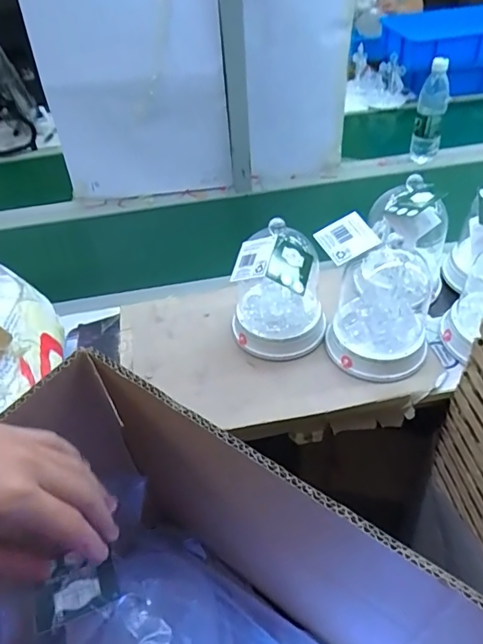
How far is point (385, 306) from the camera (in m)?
0.66
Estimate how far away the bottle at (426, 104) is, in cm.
114.2
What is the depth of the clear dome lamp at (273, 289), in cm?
75.4
